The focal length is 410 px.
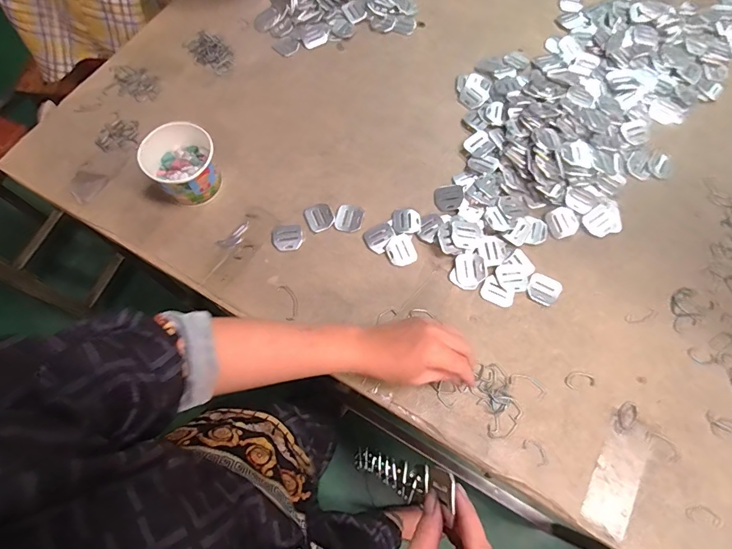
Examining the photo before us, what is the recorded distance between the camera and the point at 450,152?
0.622m

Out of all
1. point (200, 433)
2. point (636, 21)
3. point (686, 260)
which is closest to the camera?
point (200, 433)

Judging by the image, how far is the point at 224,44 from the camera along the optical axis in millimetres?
677

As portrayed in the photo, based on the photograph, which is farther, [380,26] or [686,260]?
[380,26]

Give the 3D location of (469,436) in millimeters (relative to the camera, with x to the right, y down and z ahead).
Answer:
(117, 184, 480)

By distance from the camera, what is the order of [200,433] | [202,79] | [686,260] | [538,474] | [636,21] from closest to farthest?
1. [538,474]
2. [200,433]
3. [686,260]
4. [202,79]
5. [636,21]

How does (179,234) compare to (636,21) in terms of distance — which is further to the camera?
(636,21)

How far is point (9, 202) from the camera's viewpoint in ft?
3.713

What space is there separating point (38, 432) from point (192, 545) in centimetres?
13.3

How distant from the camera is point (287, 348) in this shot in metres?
0.402

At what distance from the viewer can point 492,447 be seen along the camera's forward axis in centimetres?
47.9

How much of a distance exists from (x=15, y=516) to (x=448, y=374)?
13.81 inches

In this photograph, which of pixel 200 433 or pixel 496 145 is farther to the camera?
pixel 496 145

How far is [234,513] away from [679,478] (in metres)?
0.476

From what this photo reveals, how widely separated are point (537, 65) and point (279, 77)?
42.6cm

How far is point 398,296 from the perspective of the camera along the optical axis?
0.534m

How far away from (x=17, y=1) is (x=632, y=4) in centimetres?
104.9

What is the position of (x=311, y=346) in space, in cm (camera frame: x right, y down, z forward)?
(-5.5, 7.1, 40.6)

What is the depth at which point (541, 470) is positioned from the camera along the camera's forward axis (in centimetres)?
46.9

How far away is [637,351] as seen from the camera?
1.742 feet

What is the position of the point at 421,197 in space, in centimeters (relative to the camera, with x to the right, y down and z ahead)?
(7.8, -10.9, 58.8)

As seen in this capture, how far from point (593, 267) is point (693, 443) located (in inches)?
8.80

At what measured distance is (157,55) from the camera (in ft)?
2.194
